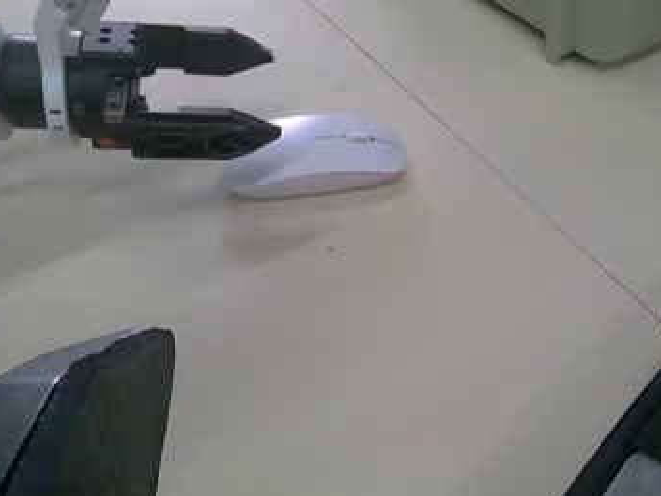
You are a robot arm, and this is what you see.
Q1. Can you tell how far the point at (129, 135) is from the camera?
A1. Along the camera's viewing axis, the point at (129, 135) is 377 mm out.

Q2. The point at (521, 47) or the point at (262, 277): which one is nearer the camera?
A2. Depth-wise, of the point at (521, 47) and the point at (262, 277), the nearer is the point at (262, 277).

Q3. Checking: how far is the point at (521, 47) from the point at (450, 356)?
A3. The 3D distance between the point at (521, 47) and the point at (450, 356) comes to 296 mm.

